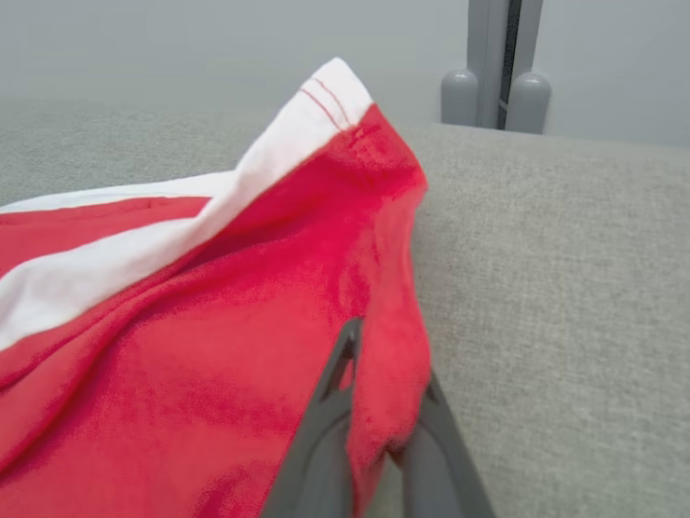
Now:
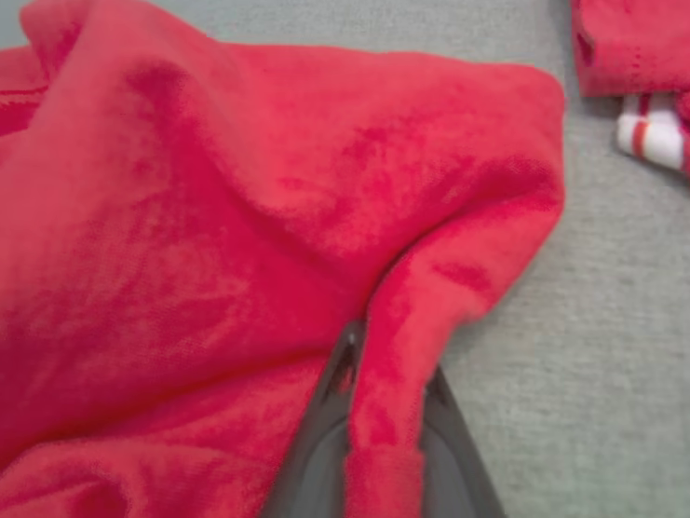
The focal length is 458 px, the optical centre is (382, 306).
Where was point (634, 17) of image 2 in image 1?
out of view
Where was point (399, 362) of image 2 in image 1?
moved
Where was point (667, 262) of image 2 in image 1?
out of view
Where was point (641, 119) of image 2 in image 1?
out of view
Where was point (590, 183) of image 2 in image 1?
out of view
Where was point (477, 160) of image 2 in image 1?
out of view
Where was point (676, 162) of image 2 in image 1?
out of view
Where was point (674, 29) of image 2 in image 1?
out of view
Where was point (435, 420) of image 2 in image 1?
on the gripper
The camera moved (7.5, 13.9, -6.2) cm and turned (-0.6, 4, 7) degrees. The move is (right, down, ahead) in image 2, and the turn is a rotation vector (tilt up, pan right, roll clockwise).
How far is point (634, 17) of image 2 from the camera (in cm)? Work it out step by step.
In image 1: out of view, so can't triangulate
Depth ≈ 14.7 cm
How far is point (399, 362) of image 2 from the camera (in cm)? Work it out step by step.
In image 1: it moved, so can't triangulate
Depth ≈ 7.7 cm
